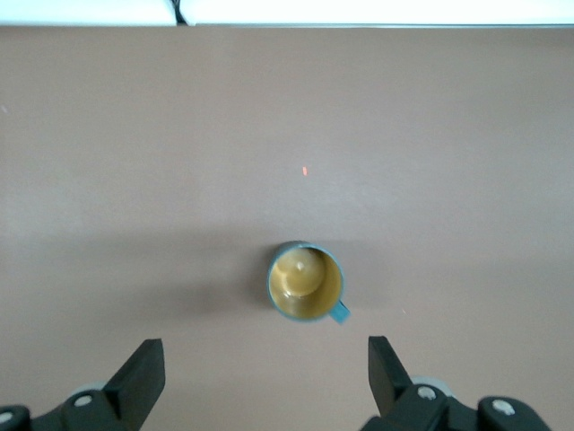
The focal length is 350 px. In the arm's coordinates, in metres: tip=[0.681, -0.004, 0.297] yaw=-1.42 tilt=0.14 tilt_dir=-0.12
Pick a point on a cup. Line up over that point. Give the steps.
Cup: pixel (306, 278)
Spot straight below the gripper: (270, 267)
Gap right in the picture ≈ 0.046 m
Gap up in the picture ≈ -0.017 m
Picture right, in the arm's axes = (cos(yaw), sin(yaw)) = (cos(-1.42), sin(-1.42)) = (0.150, -0.989)
Picture up, in the arm's axes = (-sin(yaw), cos(yaw)) = (0.989, 0.150)
Move = gap right · picture right + gap up · picture up = 0.046 · (0.150, -0.989) + (-0.017) · (0.989, 0.150) = (-0.010, -0.048) m
Goal = tip + move = (0.681, -0.004) + (-0.010, -0.048) = (0.671, -0.052) m
Distance to move = √((-0.010)² + (-0.048)²) = 0.049 m
Lined up to begin with (within 0.02 m)? 0.049 ≥ 0.02, so no
